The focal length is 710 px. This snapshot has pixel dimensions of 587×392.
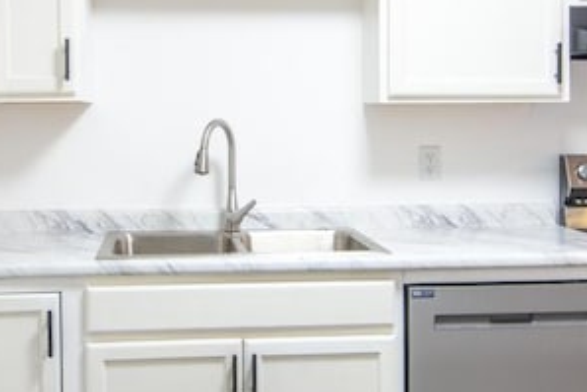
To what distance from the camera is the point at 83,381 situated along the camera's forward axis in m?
1.96

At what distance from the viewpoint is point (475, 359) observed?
206cm

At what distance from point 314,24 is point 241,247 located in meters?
0.82

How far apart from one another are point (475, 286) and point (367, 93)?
768mm

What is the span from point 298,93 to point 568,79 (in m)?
0.88

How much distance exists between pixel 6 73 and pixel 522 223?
6.00 ft

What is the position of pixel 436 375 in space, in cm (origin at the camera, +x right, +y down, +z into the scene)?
(39, 49, 206)

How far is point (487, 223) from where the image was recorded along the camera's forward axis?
2608 millimetres

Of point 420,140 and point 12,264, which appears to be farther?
point 420,140

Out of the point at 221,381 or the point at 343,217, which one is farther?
the point at 343,217

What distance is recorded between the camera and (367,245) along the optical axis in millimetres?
2229

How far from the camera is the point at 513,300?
2.06 m

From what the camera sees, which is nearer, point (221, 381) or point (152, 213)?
point (221, 381)

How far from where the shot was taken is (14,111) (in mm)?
2372

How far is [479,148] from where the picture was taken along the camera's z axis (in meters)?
2.63

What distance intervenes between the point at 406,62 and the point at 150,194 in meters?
0.98

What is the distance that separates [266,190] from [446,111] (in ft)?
2.32

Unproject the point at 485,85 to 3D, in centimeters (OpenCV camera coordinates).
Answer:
(60, -35, 228)

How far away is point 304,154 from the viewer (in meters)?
2.53

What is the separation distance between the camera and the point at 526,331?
6.81 ft

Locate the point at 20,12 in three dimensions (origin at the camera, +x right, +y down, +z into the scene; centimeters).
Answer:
(-83, -56, 206)
